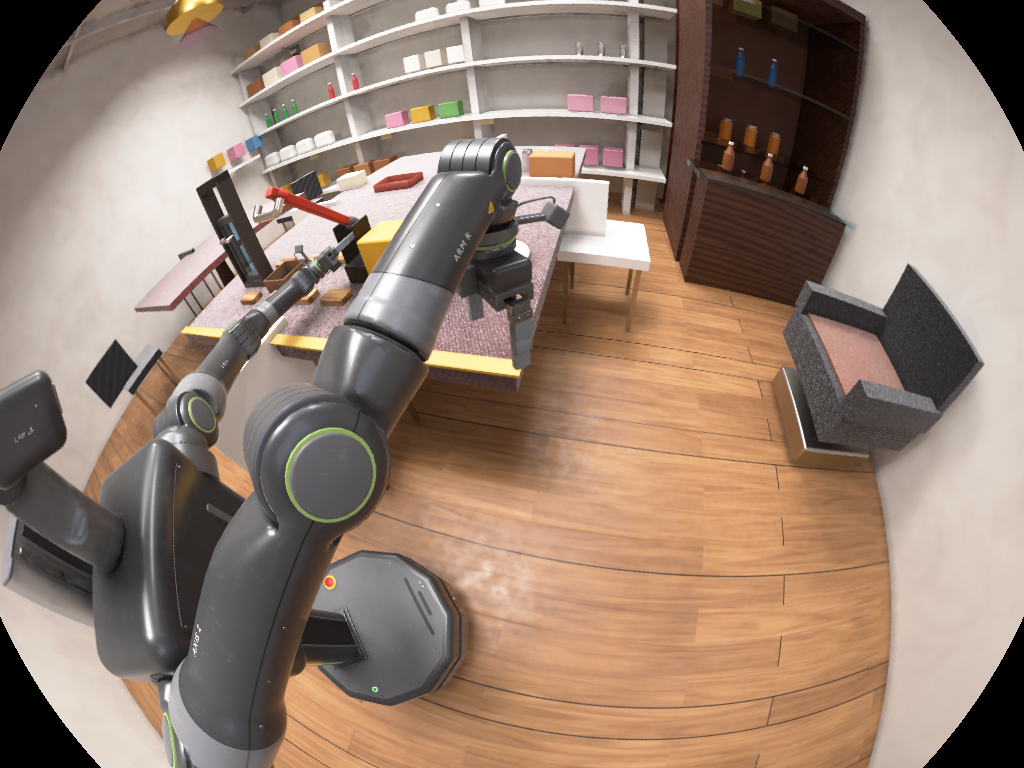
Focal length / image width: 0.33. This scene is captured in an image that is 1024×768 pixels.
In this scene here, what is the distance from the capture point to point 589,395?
1.562 meters

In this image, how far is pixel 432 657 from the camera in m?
0.708

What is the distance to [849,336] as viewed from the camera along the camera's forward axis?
102.5 centimetres

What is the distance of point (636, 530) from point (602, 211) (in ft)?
4.717

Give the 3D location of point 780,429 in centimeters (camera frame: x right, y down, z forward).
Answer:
(135.0, 22.9, 132.1)

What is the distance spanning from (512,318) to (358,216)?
153.8 centimetres

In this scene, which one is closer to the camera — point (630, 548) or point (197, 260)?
point (630, 548)

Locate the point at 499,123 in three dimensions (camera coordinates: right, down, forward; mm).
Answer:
(-126, -2627, 2716)

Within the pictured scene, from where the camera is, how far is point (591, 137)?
8.655 ft

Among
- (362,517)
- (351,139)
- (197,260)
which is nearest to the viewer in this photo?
(362,517)

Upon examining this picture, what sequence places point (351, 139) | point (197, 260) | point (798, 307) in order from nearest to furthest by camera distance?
point (798, 307) → point (197, 260) → point (351, 139)

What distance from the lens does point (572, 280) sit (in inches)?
80.84

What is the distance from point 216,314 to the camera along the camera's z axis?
1041mm

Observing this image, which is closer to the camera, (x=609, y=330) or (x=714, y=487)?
(x=714, y=487)

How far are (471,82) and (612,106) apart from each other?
1.248 metres

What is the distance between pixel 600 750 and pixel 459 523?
1037 millimetres

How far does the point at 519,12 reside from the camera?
162.4 cm

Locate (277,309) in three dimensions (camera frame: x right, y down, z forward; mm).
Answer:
(-622, -198, 735)

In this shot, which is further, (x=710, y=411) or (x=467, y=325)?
(x=710, y=411)

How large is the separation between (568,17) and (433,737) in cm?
462.2

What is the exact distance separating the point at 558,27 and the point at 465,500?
372.6cm

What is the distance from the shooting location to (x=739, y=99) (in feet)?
5.266

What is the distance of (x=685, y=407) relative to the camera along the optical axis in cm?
146.8
